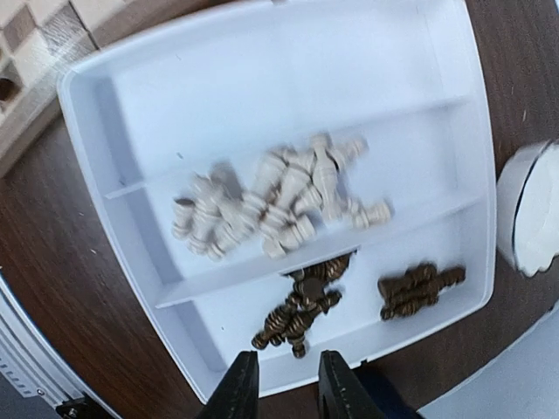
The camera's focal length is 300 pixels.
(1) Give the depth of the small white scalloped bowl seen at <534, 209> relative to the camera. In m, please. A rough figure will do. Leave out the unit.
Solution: 0.21
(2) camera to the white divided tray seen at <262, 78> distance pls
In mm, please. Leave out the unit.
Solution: 183
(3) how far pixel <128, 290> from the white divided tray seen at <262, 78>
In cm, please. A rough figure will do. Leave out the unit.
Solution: 19
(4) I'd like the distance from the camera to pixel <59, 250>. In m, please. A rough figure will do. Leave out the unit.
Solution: 0.19
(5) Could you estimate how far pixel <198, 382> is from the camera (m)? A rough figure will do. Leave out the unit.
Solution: 0.20
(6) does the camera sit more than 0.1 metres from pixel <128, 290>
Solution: yes
